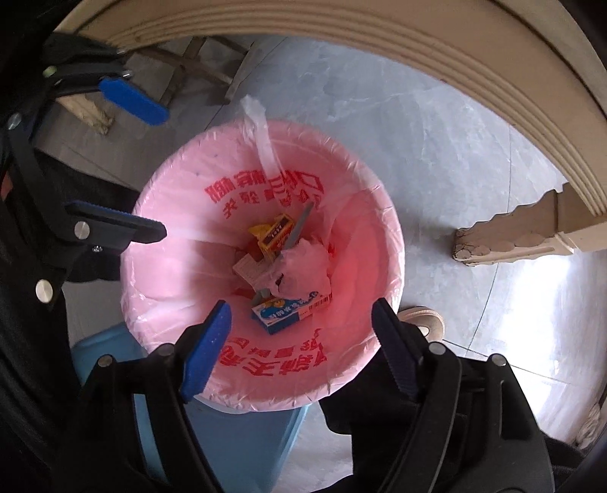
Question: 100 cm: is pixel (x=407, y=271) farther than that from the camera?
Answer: No.

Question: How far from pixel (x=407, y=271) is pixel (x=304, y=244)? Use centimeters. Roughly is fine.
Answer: 26

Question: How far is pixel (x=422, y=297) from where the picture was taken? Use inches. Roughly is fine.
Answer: 17

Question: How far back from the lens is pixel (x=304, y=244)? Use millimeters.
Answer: 275

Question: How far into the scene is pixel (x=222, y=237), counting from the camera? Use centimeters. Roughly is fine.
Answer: 33

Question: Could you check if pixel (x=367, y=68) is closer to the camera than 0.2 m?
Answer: No.

